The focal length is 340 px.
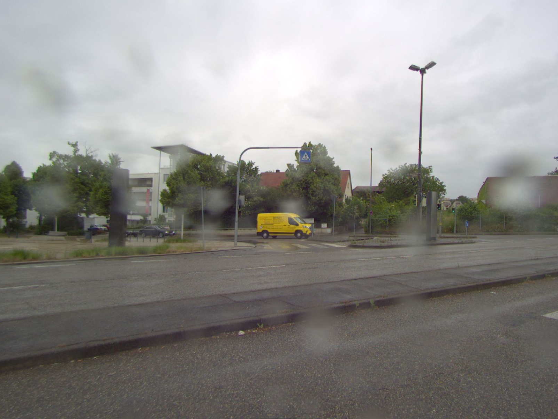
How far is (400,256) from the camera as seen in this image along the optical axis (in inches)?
479

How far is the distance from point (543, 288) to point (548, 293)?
548mm

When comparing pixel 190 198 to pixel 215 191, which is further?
pixel 215 191

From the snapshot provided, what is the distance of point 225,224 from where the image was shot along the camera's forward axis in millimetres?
49366

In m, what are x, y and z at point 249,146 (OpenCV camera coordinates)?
(-2.00, -4.14, 23.42)

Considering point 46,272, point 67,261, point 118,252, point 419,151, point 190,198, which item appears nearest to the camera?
point 46,272

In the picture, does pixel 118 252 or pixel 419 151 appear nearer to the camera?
pixel 118 252

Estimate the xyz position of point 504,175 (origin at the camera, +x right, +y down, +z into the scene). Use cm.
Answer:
(4660, -676, 7093)

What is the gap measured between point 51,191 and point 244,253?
31.4m

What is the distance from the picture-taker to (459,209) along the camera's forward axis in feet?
132

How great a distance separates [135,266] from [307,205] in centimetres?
3455

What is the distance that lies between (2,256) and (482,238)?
24.8m

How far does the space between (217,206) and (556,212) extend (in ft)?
135

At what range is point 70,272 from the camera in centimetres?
810

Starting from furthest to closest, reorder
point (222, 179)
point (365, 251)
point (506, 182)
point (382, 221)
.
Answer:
point (506, 182)
point (222, 179)
point (382, 221)
point (365, 251)

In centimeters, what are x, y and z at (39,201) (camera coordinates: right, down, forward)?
(-2390, -78, 3434)

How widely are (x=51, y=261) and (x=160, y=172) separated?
6643 centimetres

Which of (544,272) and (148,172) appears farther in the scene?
(148,172)

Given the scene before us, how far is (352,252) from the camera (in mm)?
13431

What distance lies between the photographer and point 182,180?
27153 millimetres

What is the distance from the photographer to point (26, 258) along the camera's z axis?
35.5 ft

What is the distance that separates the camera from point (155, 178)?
77.6 meters

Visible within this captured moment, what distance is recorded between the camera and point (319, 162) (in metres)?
42.9
